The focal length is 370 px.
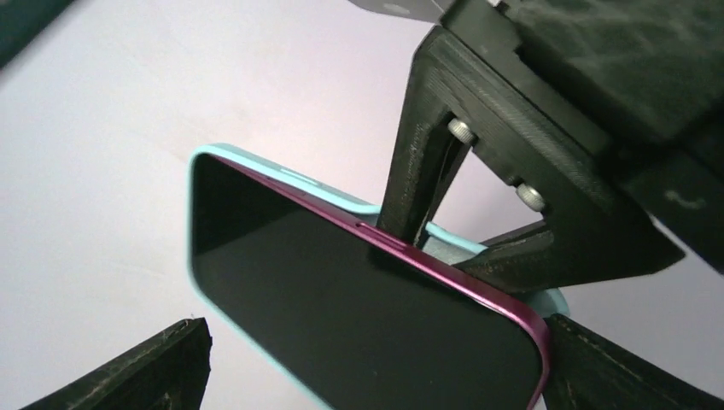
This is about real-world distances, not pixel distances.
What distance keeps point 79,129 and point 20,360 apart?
0.862 feet

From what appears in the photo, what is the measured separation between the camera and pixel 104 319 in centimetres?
40.5

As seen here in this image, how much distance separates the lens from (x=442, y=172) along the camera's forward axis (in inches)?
3.95

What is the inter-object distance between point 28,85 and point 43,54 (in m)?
0.042

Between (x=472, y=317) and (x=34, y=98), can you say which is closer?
(x=472, y=317)

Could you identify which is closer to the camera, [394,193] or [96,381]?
[96,381]

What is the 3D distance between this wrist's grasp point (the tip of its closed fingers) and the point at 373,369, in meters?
0.032

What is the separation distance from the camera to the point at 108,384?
6.1 cm

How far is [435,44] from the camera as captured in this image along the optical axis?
7.8cm

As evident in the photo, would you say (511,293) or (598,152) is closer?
(598,152)

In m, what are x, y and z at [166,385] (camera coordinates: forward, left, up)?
(0.077, 0.042, -0.038)

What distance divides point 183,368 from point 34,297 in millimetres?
465

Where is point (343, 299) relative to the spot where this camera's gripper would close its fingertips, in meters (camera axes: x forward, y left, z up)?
(0.025, 0.008, 0.004)

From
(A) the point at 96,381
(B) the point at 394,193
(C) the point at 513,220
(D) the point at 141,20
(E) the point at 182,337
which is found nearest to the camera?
(A) the point at 96,381

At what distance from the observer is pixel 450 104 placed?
0.266 ft

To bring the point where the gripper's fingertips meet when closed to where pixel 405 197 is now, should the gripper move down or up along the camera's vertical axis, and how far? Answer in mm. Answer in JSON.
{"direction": "up", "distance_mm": 36}

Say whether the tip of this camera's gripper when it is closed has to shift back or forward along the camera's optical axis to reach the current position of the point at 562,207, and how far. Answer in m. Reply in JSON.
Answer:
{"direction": "back", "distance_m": 0.021}

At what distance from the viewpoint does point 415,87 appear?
3.37 inches

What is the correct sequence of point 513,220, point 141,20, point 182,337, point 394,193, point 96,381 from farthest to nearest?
point 141,20 → point 513,220 → point 394,193 → point 182,337 → point 96,381

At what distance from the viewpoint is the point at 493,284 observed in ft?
0.315

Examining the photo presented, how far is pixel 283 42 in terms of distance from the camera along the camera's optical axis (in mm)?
437

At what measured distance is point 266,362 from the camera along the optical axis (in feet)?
1.331

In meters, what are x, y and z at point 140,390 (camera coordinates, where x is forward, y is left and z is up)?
(0.068, 0.042, -0.035)

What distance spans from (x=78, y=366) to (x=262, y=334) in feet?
1.277

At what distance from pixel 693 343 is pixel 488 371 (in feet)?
1.535

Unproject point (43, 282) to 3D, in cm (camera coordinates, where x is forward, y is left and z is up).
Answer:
(40.9, 35.8, -8.8)

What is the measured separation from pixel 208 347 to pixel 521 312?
80mm
